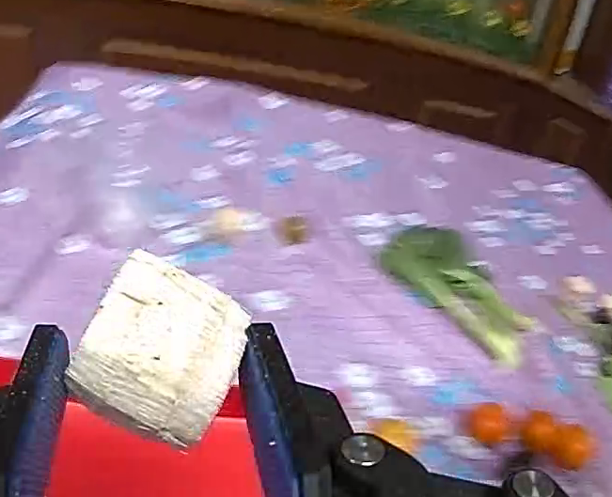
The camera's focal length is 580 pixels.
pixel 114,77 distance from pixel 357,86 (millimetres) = 881
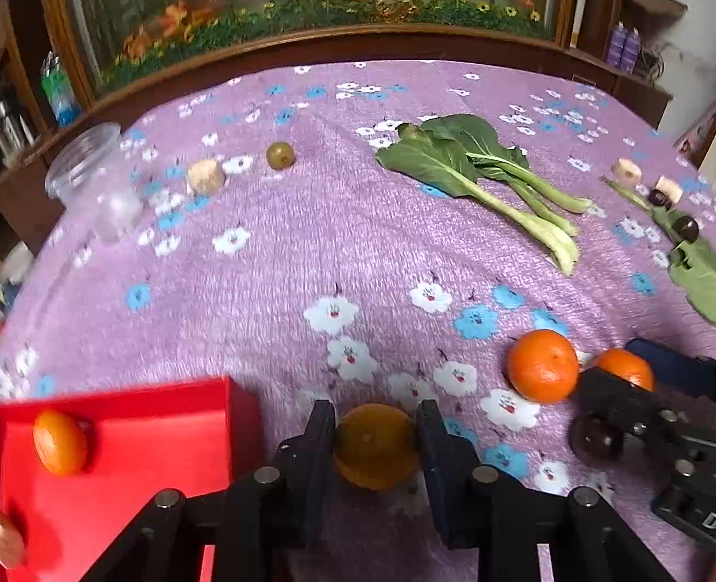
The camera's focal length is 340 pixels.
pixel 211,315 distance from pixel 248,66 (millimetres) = 1072
